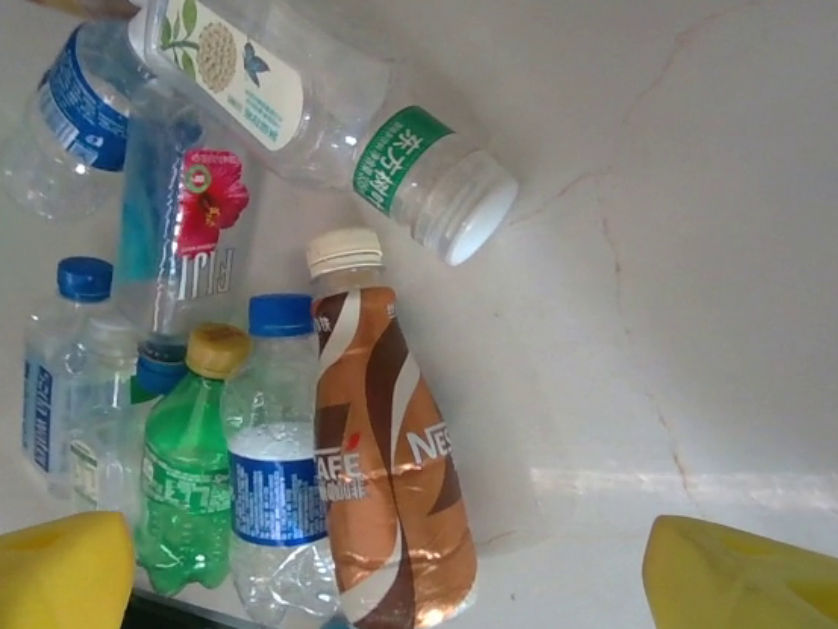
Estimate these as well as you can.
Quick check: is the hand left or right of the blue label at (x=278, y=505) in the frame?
right
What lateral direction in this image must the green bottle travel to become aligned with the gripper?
right
